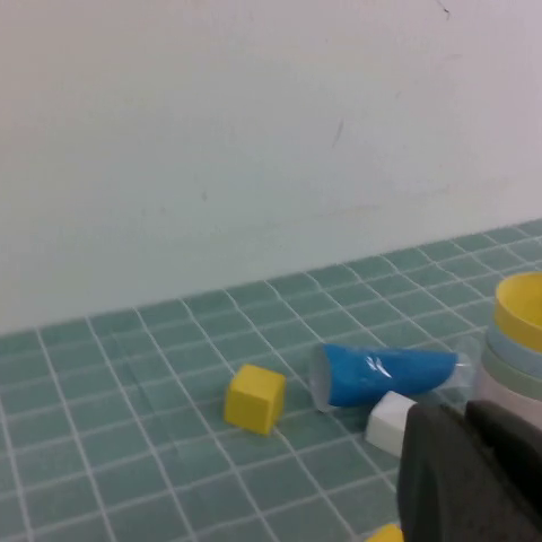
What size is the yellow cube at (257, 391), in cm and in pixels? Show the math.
Real size ~ 4.8 cm
Edge pixels: (245, 428), (265, 369)
Size in the image = sqrt((265 - 245)**2 + (428 - 369)**2) = 62 px
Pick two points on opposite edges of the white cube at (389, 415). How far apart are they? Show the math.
Real size ~ 4.3 cm
Edge pixels: (381, 448), (396, 393)
Size in the image = sqrt((396 - 381)**2 + (448 - 393)**2) = 57 px
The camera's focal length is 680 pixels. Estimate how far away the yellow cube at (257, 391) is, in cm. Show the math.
Depth = focal length * real size / size in the image = 680 * 4.8 / 62 = 52.6 cm
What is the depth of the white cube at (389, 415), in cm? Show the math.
Depth = focal length * real size / size in the image = 680 * 4.3 / 57 = 51.3 cm
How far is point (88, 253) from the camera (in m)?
0.645
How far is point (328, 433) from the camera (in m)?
0.528
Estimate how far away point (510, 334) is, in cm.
43.2
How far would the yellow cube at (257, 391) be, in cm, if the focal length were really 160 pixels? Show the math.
Depth = focal length * real size / size in the image = 160 * 4.8 / 62 = 12.4 cm
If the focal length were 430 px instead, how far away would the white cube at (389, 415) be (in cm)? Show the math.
Depth = focal length * real size / size in the image = 430 * 4.3 / 57 = 32.4 cm
